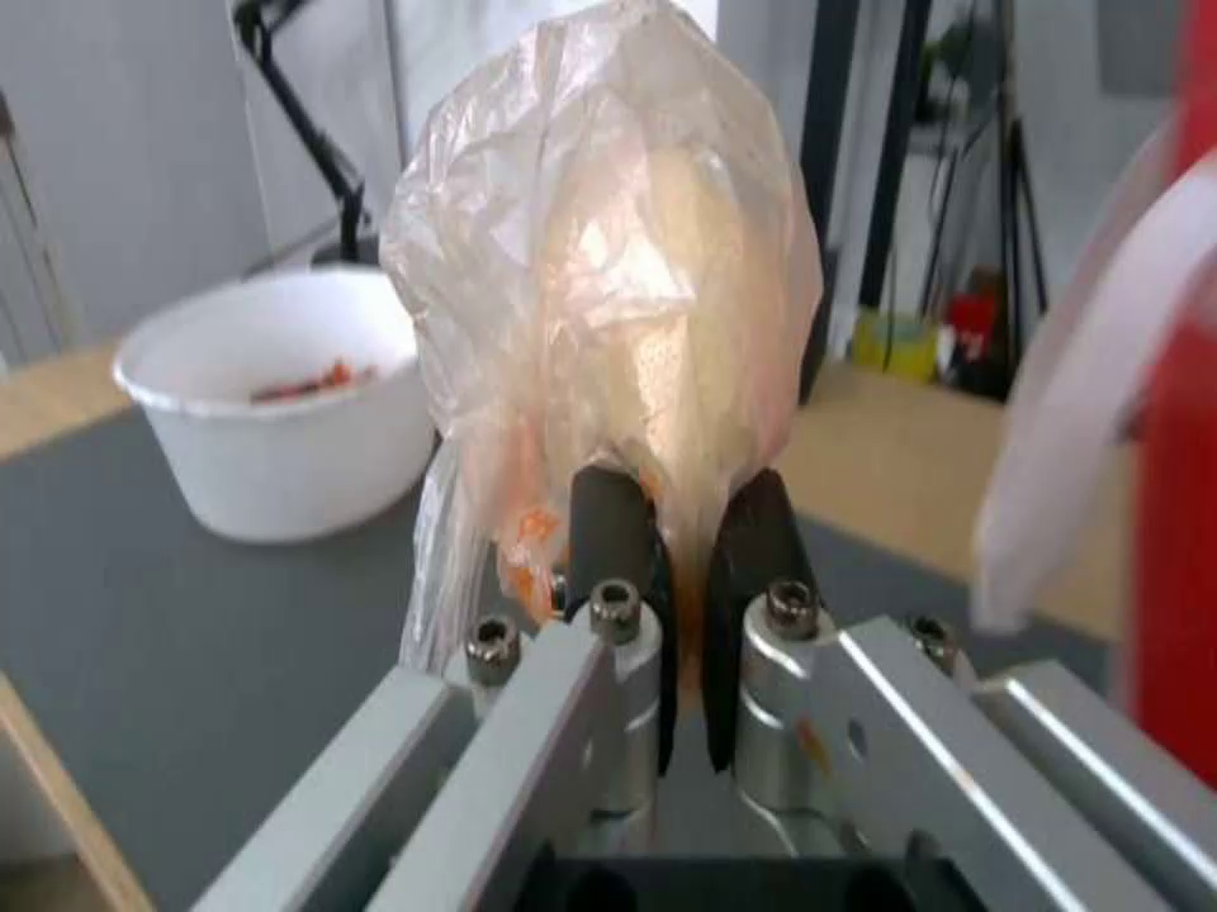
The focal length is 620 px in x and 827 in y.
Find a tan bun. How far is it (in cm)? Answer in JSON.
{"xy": [610, 280], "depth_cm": 11.3}
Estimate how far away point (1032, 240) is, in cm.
229.0
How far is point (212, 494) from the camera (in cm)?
39.8
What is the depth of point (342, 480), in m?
0.418
